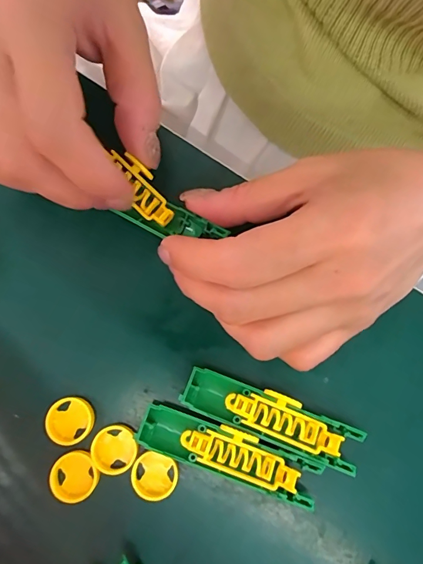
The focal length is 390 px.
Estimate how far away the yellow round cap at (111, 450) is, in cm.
17.0
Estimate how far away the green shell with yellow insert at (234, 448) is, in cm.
16.5
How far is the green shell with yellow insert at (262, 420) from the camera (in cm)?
16.9
